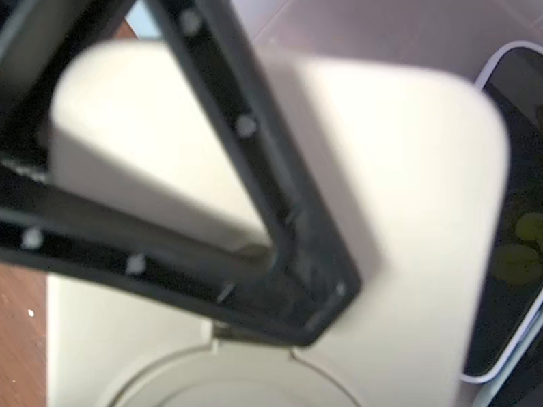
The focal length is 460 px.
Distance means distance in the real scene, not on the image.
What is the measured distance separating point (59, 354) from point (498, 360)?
0.752 ft

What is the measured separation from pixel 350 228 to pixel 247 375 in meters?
0.032

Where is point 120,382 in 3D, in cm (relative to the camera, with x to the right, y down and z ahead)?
(-2.9, 3.2, 8.7)

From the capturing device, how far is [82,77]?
0.072m

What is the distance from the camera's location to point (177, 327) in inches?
3.34

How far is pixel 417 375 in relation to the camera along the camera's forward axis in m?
0.089

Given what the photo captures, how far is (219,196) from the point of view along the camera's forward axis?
7.8cm

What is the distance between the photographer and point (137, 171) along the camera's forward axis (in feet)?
0.252

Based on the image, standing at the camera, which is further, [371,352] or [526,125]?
[526,125]

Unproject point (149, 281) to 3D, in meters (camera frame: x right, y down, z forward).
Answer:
(-0.020, 0.012, 0.073)

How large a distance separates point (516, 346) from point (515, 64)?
133 mm

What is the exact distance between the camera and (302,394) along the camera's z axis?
88mm

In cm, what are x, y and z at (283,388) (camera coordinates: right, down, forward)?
(0.2, 3.2, 8.8)

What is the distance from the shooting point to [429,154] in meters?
0.081

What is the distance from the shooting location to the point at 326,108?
3.11 inches

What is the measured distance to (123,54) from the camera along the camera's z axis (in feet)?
0.236

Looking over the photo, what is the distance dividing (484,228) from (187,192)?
0.051 meters

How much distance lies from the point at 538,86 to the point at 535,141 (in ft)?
0.086

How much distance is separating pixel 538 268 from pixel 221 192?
0.738 ft

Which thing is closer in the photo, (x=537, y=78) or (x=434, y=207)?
(x=434, y=207)

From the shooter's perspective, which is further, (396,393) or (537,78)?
(537,78)
